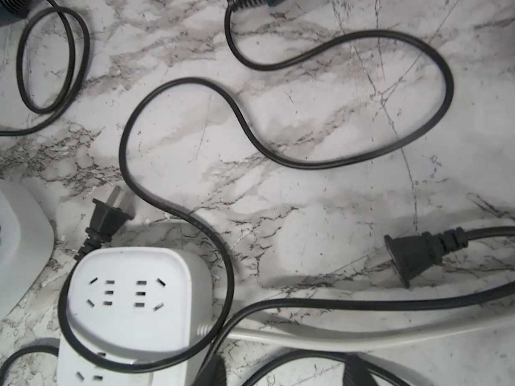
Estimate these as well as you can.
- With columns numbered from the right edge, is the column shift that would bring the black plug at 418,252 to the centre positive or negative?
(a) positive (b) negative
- (a)
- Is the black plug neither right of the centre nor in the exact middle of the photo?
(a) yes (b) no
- (b)
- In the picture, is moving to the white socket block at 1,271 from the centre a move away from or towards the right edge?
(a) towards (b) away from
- (b)
